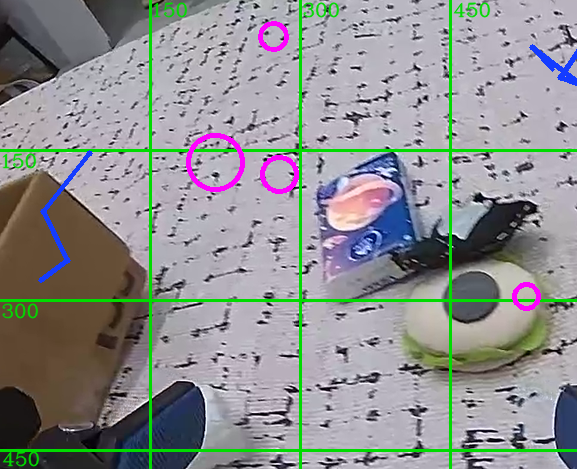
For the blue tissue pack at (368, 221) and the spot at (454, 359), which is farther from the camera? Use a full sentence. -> Given the blue tissue pack at (368, 221) and the spot at (454, 359), the farther one from the lens is the blue tissue pack at (368, 221).
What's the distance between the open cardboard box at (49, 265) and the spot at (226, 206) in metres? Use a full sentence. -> From the open cardboard box at (49, 265) to the spot at (226, 206) it is 0.144m.
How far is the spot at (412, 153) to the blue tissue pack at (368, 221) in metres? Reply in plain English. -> Straight-line distance, the spot at (412, 153) to the blue tissue pack at (368, 221): 0.077m.
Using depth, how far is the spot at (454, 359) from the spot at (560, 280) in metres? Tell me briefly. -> Straight-line distance, the spot at (454, 359) to the spot at (560, 280): 0.063m.
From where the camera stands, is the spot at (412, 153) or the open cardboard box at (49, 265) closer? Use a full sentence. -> The nearer to the camera, of the spot at (412, 153) and the open cardboard box at (49, 265), is the open cardboard box at (49, 265).
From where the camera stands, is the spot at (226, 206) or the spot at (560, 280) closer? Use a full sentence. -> From the camera's viewpoint, the closer of the spot at (226, 206) and the spot at (560, 280) is the spot at (560, 280).
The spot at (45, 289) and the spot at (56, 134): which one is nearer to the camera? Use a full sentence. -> Measured from the camera, the closer of the spot at (45, 289) and the spot at (56, 134) is the spot at (45, 289).
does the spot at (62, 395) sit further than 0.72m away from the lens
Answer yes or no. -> no
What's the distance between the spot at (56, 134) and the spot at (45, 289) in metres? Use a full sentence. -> The segment joining the spot at (56, 134) and the spot at (45, 289) has a length of 0.420m.
